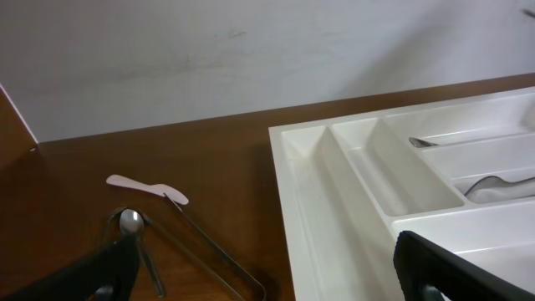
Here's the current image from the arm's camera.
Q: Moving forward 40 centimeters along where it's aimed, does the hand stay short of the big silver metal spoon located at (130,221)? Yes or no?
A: no
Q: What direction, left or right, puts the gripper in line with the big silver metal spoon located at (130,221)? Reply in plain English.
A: My answer: left.
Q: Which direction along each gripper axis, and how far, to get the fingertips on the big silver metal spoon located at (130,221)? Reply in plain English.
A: Move the gripper 17.5 centimeters to the left, 15.8 centimeters down and 19.7 centimeters forward.
